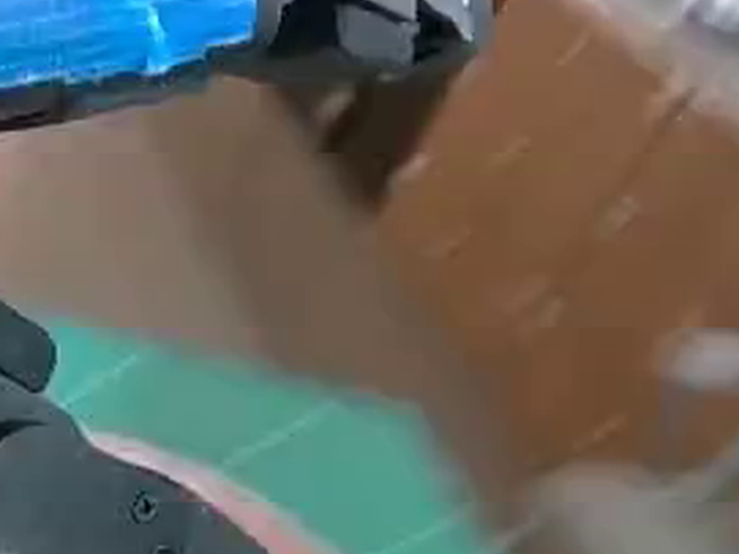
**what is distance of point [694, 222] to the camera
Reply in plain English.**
From the viewpoint of this photo, point [694, 222] is 1.941 m away.

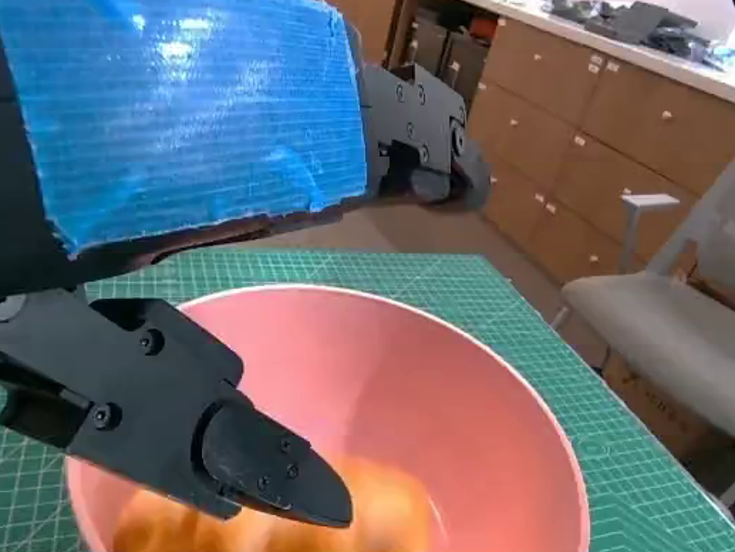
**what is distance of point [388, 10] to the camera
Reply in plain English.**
From the viewpoint of this photo, point [388, 10] is 3.126 m away.

